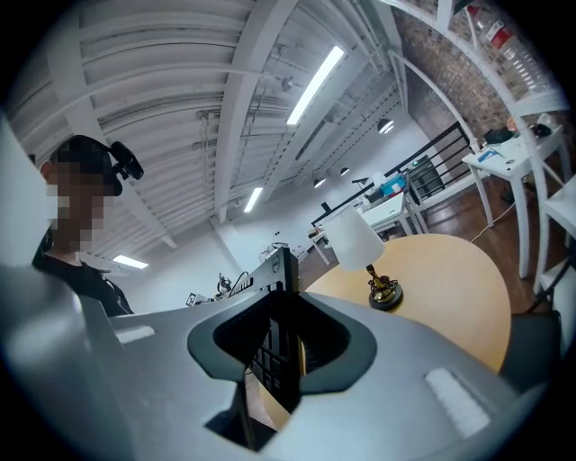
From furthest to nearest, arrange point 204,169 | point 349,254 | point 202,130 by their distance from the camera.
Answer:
point 204,169 → point 202,130 → point 349,254

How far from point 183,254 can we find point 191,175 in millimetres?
2580

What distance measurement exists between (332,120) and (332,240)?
364.1cm

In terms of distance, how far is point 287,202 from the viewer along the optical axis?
556.6 cm

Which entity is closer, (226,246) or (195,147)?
(195,147)

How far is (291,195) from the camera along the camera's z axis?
564.9 cm

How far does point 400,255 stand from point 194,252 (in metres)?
4.669

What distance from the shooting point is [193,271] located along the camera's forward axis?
3.506 metres

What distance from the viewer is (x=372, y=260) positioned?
1.146ft

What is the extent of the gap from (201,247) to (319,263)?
362.2 centimetres

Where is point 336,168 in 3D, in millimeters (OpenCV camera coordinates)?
(2053, -2380, 5180)

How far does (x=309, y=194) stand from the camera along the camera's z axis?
565.2 cm

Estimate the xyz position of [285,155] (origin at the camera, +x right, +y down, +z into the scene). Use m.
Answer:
(-0.016, -1.995, 3.555)

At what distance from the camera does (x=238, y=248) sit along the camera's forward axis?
170.97 inches

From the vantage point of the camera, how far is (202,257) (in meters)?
3.768

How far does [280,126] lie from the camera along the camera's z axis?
251.4cm

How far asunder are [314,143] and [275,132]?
4.219ft

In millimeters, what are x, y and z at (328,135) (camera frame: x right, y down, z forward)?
(1195, -2553, 3309)

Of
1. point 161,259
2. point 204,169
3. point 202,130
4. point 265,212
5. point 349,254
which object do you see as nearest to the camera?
point 349,254

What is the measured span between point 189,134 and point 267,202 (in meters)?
4.038

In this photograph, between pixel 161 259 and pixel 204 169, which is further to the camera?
pixel 161 259

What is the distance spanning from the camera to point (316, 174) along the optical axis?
5.394 metres

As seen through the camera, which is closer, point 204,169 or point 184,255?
point 204,169
